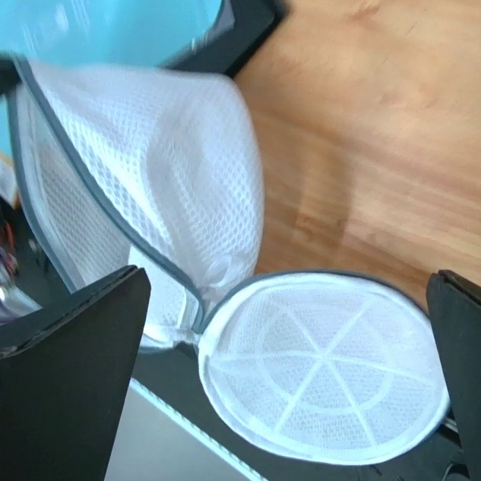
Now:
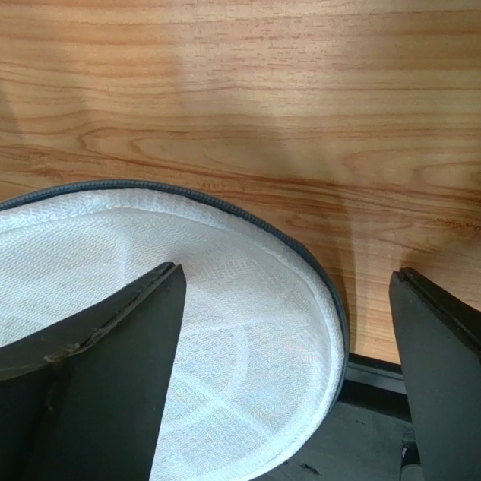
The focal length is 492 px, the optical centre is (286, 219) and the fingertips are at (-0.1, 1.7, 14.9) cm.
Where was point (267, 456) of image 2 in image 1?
[366, 455]
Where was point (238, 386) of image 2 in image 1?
[371, 406]
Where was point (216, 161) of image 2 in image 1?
[415, 261]
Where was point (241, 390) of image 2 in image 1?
[371, 409]
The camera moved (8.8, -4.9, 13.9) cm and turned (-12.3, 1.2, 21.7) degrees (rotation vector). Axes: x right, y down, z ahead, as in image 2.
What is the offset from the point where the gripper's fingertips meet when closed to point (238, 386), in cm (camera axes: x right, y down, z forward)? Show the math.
Match in image 1: (371, 406)
Lens distortion: small
Without the rotation = (371, 406) rotated by (12.3, -1.2, -21.7) degrees = (397, 255)
Disparity in x = 397 − 238 = 159 px
Pixels from centre = 397 − 286 = 111 px
Depth = (focal length × move right − pixels from centre × move ahead) / disparity = (492 × 8.8 − 111 × 13.9) / 159 = (4329.6 − 1542.9) / 159 = 2786.7 / 159 = 17.5 cm
Right of the camera = (x − centre x) × depth / focal length = (238 − 286) × 17.5 / 492 = -1.7 cm
Down from the camera = (y − centre y) × depth / focal length = (386 − 219) × 17.5 / 492 = 5.9 cm
Offset = (right, down, depth) − fingertips = (-1.7, 5.9, 17.5) − (-0.1, 1.7, 14.9) = (-1.6, 4.2, 2.6) cm
Between the fingers? no
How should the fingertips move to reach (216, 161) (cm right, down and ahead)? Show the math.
Match in image 1: (415, 261)
Lens distortion: small
Without the rotation = (415, 261) rotated by (12.3, -1.2, -21.7) degrees = (393, 108)
Disparity in x = 393 − 216 = 177 px
Pixels from centre = 393 − 286 = 107 px
Depth = (focal length × move right − pixels from centre × move ahead) / disparity = (492 × 8.8 − 107 × 13.9) / 177 = (4329.6 − 1487.3) / 177 = 2842.3 / 177 = 16.1 cm
Right of the camera = (x − centre x) × depth / focal length = (216 − 286) × 16.1 / 492 = -2.3 cm
Down from the camera = (y − centre y) × depth / focal length = (161 − 219) × 16.1 / 492 = -1.9 cm
Offset = (right, down, depth) − fingertips = (-2.3, -1.9, 16.1) − (-0.1, 1.7, 14.9) = (-2.2, -3.6, 1.2) cm
Between the fingers? no
